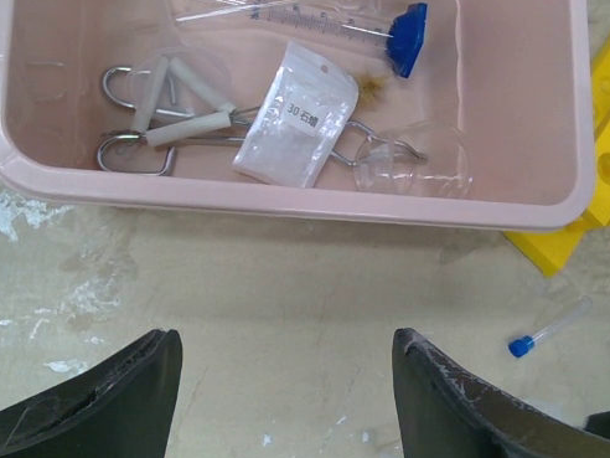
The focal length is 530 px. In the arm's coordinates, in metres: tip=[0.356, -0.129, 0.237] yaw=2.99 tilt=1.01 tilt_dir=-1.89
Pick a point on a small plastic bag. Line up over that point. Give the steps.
Small plastic bag: pixel (310, 99)
Where the gripper would land: (213, 338)
Error right in the picture ≈ 0.055 m
Error up in the picture ≈ 0.157 m
Picture right, in the arm's axes = (cos(yaw), sin(yaw)) = (cos(2.99), sin(2.99)) = (-0.989, 0.151)
Picture up, in the arm's axes = (-sin(yaw), cos(yaw)) = (-0.151, -0.989)
Move = error right × picture right + error up × picture up = 0.055 × (-0.989, 0.151) + 0.157 × (-0.151, -0.989) = (-0.078, -0.147) m
Target = tip + move = (0.356, -0.129) + (-0.078, -0.147) = (0.278, -0.276) m
Length of the move = √((-0.078)² + (-0.147)²) = 0.166 m
Lined up to begin with (within 0.02 m)? 0.166 ≥ 0.02, so no
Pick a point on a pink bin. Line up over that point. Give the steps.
Pink bin: pixel (496, 83)
Where the gripper would land: (213, 338)
Error right in the picture ≈ 0.169 m
Error up in the picture ≈ 0.163 m
Picture right, in the arm's axes = (cos(yaw), sin(yaw)) = (cos(2.99), sin(2.99)) = (-0.989, 0.151)
Picture up, in the arm's axes = (-sin(yaw), cos(yaw)) = (-0.151, -0.989)
Move = error right × picture right + error up × picture up = 0.169 × (-0.989, 0.151) + 0.163 × (-0.151, -0.989) = (-0.192, -0.136) m
Target = tip + move = (0.356, -0.129) + (-0.192, -0.136) = (0.164, -0.265) m
Length of the move = √((-0.192)² + (-0.136)²) = 0.235 m
Lined up to begin with (within 0.02 m)? 0.235 ≥ 0.02, so no
